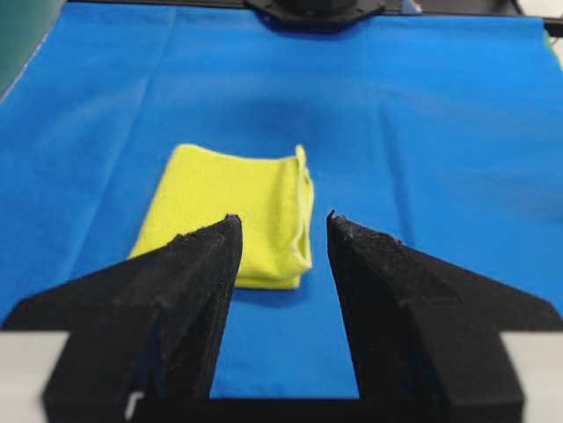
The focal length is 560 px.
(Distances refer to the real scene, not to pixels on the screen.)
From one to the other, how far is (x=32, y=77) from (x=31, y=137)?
12.2 centimetres

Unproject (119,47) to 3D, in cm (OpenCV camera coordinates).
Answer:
(-20.0, -21.0, 73.2)

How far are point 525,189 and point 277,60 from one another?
1.108 ft

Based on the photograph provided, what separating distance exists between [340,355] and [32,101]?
1.508 feet

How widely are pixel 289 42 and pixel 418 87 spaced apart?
7.24 inches

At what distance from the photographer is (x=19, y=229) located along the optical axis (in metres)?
0.499

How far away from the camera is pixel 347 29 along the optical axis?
0.758m

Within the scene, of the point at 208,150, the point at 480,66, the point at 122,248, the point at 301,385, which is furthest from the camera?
the point at 480,66

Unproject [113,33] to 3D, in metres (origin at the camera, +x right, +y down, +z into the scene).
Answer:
(-0.215, -0.237, 0.757)

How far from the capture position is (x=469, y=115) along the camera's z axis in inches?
24.72

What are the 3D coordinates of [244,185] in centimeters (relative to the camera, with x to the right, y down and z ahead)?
(-2.5, -2.1, 51.7)

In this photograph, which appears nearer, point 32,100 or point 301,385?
point 301,385

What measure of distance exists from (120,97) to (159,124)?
74 millimetres

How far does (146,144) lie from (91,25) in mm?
287

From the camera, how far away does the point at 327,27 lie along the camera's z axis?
0.751 meters

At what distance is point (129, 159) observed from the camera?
571 mm

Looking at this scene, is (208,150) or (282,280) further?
(208,150)

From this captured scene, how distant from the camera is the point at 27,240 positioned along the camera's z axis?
0.490m

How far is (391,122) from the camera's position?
2.031 ft

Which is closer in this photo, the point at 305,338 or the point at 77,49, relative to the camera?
the point at 305,338

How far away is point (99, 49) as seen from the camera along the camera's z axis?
0.726m

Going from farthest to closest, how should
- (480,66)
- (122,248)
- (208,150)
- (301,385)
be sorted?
1. (480,66)
2. (208,150)
3. (122,248)
4. (301,385)

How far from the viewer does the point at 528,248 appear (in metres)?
0.489
